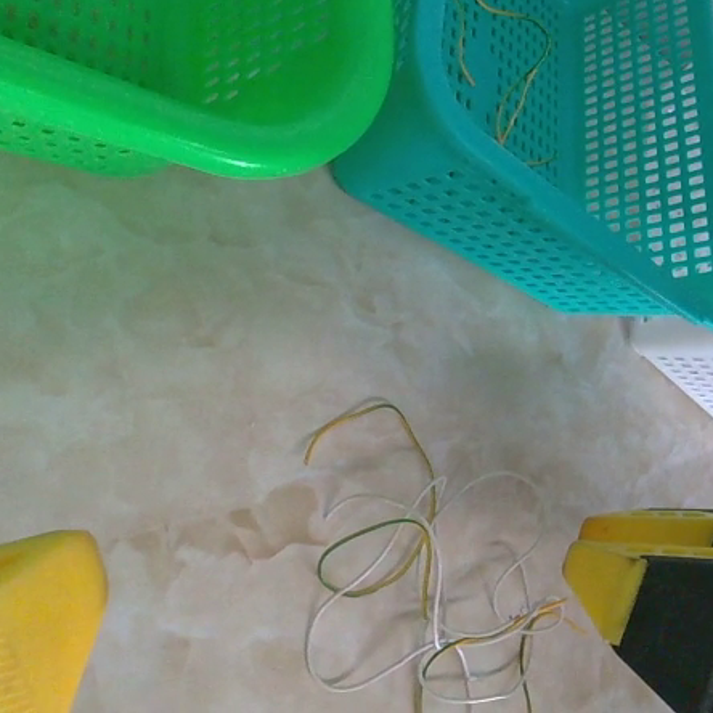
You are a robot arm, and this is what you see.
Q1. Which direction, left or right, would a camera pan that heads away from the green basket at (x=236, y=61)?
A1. right

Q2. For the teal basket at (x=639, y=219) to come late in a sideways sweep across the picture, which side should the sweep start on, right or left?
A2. left

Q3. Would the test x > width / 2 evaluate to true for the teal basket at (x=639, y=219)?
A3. yes

